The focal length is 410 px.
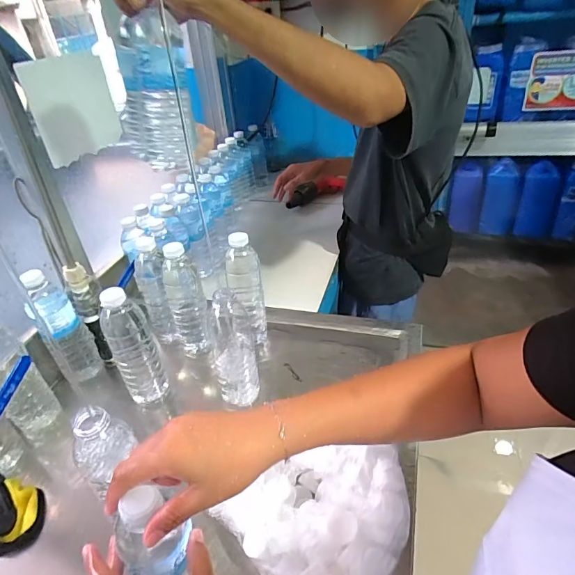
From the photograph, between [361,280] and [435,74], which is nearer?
[435,74]

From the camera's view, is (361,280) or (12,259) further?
(361,280)

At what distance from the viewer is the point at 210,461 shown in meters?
0.317

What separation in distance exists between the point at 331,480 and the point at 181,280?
1.287ft

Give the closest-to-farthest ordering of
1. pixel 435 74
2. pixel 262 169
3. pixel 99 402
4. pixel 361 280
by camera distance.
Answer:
1. pixel 435 74
2. pixel 99 402
3. pixel 361 280
4. pixel 262 169

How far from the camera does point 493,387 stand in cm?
35.8

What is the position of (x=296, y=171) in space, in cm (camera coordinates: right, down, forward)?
(2.3, -30.8, 108.5)

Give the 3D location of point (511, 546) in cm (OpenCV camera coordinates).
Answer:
(15.1, 17.5, 27.6)

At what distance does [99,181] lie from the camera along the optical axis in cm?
86.3

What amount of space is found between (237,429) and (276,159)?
4.633 ft

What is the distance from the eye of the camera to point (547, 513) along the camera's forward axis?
25.0 centimetres

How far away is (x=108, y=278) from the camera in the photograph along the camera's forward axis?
2.849 feet

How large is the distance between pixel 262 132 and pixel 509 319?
5.144ft

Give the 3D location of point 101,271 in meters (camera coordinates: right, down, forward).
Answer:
(-0.370, -0.033, 0.815)

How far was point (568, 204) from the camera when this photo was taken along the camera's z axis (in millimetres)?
2159

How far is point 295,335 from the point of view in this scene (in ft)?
2.506

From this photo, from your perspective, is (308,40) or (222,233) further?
(222,233)

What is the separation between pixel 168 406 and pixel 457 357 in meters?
0.469

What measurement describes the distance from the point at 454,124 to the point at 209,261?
63.2 centimetres

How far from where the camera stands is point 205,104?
131.0 cm

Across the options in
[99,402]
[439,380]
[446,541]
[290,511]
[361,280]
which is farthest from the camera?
[446,541]

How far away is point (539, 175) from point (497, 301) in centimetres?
68.4

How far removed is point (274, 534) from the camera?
433 mm
